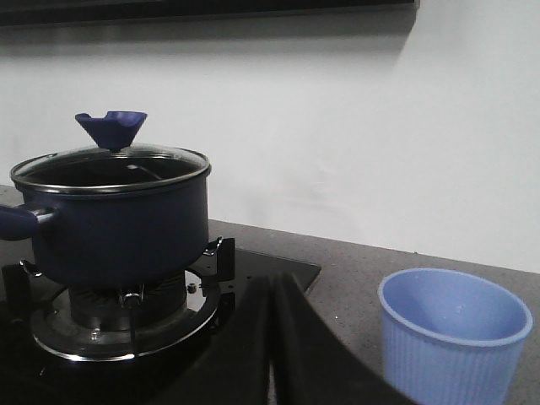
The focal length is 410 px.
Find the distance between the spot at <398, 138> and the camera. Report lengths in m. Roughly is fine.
0.55m

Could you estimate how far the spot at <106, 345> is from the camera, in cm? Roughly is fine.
35cm

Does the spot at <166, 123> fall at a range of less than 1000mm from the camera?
yep

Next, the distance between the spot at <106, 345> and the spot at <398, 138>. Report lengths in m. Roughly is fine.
0.41m

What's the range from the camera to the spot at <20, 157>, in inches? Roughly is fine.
33in

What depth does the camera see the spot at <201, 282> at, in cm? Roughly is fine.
45cm

